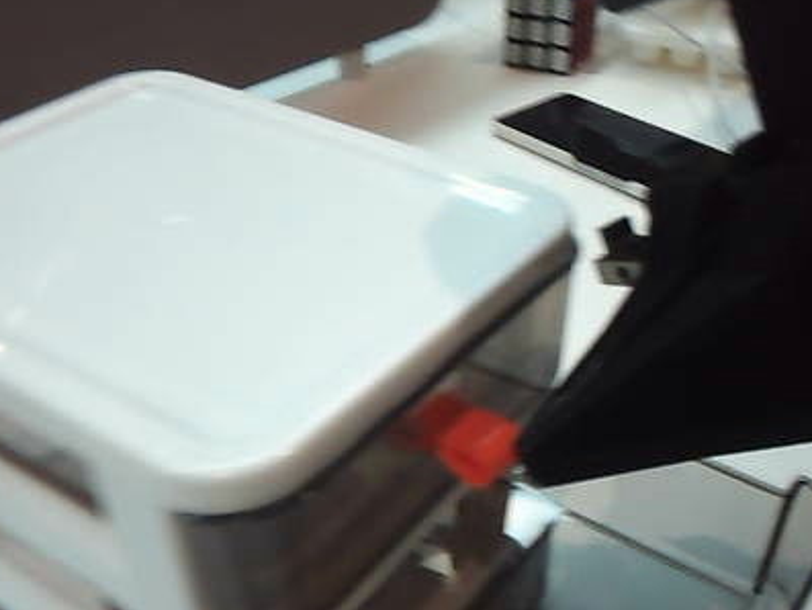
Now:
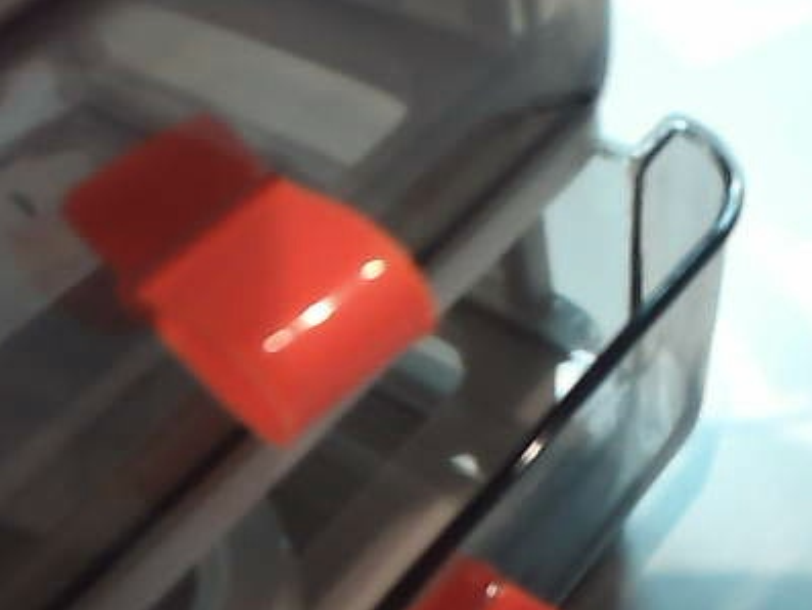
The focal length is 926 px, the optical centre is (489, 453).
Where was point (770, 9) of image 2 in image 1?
[590, 312]
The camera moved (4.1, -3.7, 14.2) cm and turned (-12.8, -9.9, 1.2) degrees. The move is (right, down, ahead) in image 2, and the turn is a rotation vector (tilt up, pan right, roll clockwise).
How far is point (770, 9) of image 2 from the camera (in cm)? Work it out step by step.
Match in image 1: (590, 312)
Lens distortion: small
Corrected for the turn = (590, 312) rotated by (12.8, 9.9, -1.2) degrees = (764, 75)
Shift in y = 75 − 9 = 66 px
Pixels from centre = 75 − 453 = -378 px
Depth = (focal length × move down − pixels from centre × move ahead) ÷ shift = (926 × (-3.7) − (-378) × 14.2) ÷ 66 = (-3426.2 − (-5367.6)) ÷ 66 = 1941.4 ÷ 66 = 29.4 cm
